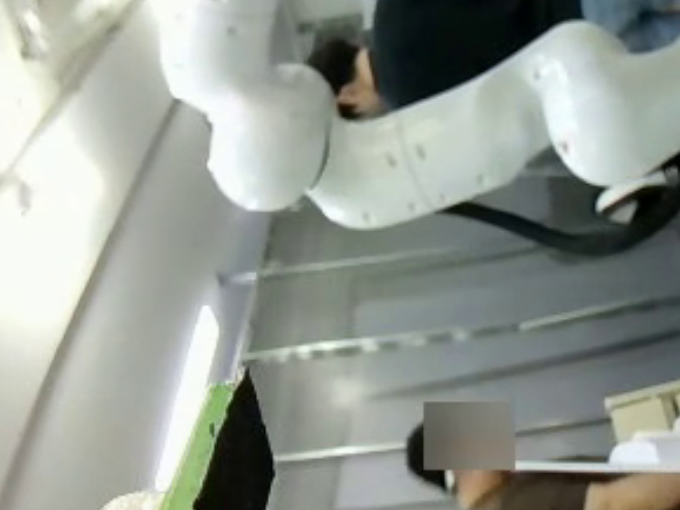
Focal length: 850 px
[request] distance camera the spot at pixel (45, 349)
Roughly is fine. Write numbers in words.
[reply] two hundred sixty centimetres
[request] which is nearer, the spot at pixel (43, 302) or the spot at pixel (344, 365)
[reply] the spot at pixel (43, 302)
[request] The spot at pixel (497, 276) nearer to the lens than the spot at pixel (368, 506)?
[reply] no
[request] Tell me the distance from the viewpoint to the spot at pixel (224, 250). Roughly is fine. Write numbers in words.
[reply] four hundred twelve centimetres
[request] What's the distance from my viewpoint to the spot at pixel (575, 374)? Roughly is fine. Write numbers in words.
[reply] three hundred sixty-four centimetres
